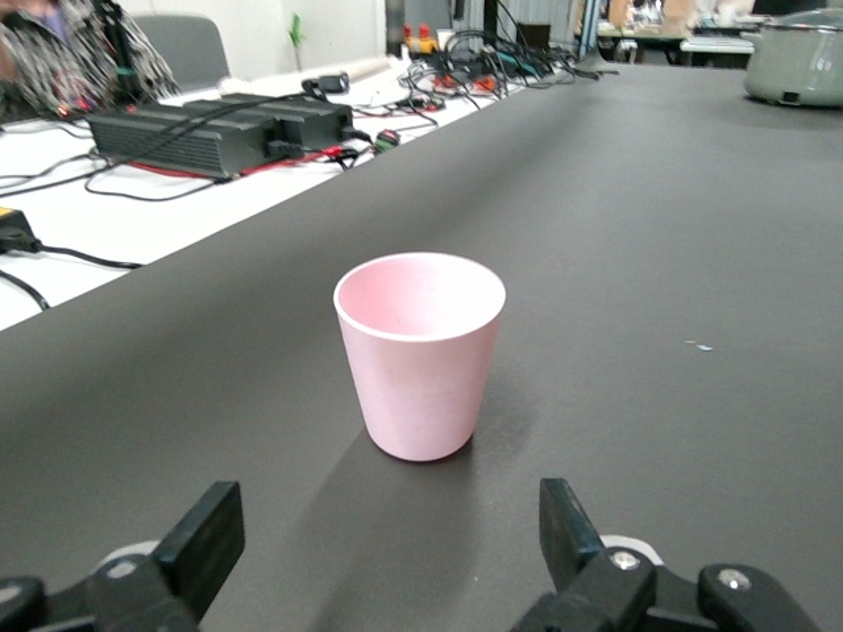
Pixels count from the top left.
<question>Estimate where the pink cup is relative to the camera in 3D, returning x, y, z in millimetres with axes x right, y down, z forward.</question>
<answer>(-5, -5, 263)</answer>
